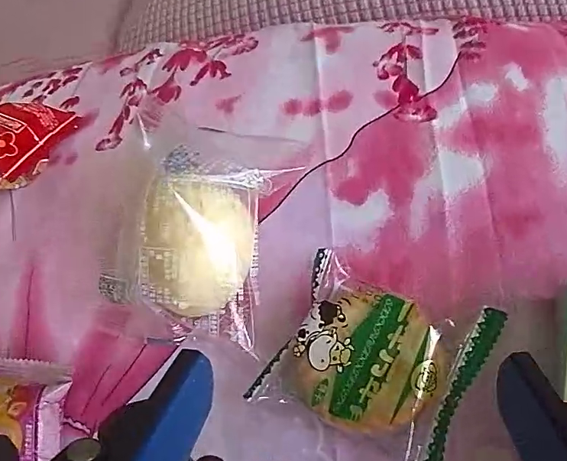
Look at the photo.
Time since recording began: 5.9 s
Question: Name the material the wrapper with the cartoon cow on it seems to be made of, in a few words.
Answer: Thin, clear plastic film

Question: From the camera, how far is the spot at x=416, y=249 (centimetres)? Roughly is fine. Answer in JSON.
Answer: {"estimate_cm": 17}

Question: Estimate depth: the green-and-white wrapper at x=372, y=370. Measure in centimetres. Roughly is fine. Answer in JSON.
Answer: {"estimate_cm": 15}

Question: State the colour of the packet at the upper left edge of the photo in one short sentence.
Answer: The packet is mostly red.

Question: what's the real distance the green-and-white wrapper at x=372, y=370 to the spot at x=260, y=404
Measure in centimetres. Roughly is fine. Answer in JSON.
Answer: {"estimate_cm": 5}

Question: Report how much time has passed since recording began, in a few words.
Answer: 5.9 s

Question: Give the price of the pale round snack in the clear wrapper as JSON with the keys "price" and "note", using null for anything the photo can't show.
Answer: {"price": null, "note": "The photo does not show what the snack cost."}

Question: Checking: how far is the spot at x=441, y=303 from the spot at x=370, y=156 (centimetres)? Roughly is fine. Answer in JSON.
Answer: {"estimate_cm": 7}

